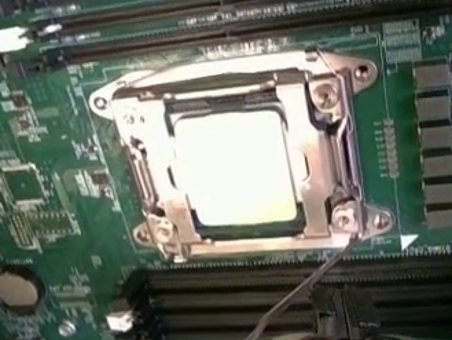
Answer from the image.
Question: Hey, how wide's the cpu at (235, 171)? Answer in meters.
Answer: 0.043 m

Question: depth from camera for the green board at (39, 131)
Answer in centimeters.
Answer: 20.4 cm

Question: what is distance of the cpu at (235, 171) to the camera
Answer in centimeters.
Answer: 19.0 cm

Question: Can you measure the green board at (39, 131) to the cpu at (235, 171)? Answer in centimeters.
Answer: 7.9 cm

